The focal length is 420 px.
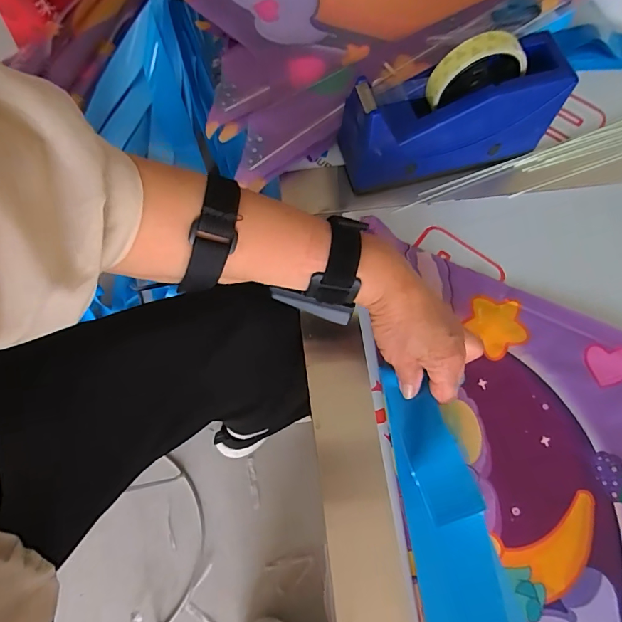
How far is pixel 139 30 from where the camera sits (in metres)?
0.614

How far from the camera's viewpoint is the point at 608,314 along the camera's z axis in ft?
1.334

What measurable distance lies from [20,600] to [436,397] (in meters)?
0.327

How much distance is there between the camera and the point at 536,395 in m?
0.379

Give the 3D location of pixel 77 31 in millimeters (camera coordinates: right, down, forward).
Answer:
(-427, -512, 773)

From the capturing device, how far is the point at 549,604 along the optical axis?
1.070 feet

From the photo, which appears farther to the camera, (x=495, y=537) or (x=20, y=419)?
(x=495, y=537)

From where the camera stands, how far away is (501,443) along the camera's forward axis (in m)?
0.367

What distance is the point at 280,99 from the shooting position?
1.506ft

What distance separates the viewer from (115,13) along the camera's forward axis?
0.760 meters

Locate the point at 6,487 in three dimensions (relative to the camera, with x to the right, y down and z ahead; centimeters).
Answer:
(-21.1, 12.2, 29.2)

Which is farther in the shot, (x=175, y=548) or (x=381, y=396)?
(x=175, y=548)

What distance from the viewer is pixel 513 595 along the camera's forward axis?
0.331m

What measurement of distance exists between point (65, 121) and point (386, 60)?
380 millimetres

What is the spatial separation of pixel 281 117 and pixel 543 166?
0.290 m

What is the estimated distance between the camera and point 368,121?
0.371 meters

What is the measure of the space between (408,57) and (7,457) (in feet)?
1.720

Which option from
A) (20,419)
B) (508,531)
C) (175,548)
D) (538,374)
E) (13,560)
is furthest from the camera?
(175,548)

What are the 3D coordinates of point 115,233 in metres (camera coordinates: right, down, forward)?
(-0.107, -0.042, 0.230)

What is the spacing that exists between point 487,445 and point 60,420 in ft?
1.120

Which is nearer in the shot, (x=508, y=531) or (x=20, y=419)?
(x=20, y=419)

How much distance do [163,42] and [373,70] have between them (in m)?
0.347

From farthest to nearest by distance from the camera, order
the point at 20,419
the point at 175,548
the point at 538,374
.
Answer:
the point at 175,548, the point at 538,374, the point at 20,419
